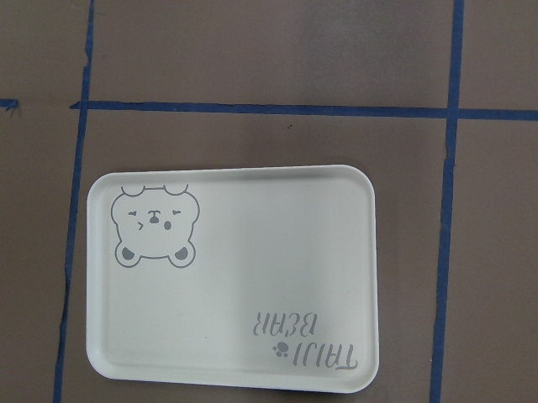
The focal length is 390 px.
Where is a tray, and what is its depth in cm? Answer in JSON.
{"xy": [232, 276], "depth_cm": 41.1}
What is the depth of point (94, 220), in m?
0.435
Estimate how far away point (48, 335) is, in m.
0.447
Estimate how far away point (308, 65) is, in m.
0.410
